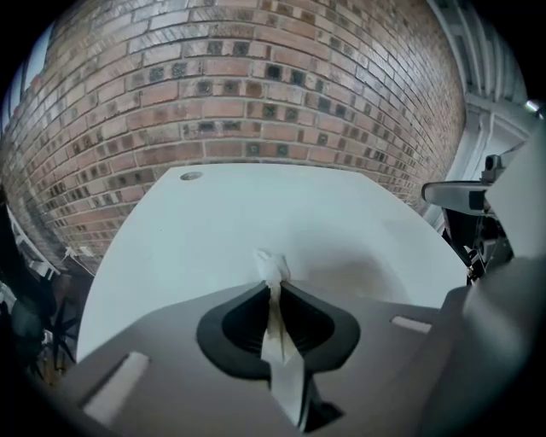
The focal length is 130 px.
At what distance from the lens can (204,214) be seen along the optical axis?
0.19 meters

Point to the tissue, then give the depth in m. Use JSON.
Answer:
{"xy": [271, 266], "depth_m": 0.137}

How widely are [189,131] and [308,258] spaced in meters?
0.43

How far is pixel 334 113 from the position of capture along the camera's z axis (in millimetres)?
357

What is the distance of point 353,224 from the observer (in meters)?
0.22

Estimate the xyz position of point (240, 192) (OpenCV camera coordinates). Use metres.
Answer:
(-0.065, -0.051, 0.249)

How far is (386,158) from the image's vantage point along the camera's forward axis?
53.9 centimetres

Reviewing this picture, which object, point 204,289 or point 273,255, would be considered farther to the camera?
point 273,255

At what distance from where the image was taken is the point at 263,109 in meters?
0.31

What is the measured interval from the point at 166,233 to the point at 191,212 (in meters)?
0.05

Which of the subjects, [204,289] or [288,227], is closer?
[204,289]

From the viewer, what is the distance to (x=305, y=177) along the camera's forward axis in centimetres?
35.4

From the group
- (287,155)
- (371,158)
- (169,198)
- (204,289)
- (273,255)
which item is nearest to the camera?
(204,289)

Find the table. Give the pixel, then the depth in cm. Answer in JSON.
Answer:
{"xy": [255, 213], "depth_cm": 20.4}

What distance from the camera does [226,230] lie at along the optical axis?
0.17 m

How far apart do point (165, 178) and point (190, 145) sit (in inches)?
5.08

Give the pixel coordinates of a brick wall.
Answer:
(255,77)

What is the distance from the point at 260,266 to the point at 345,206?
22.8cm

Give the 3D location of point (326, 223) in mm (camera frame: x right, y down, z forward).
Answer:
(91, 9, 209)

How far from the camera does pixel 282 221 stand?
198mm
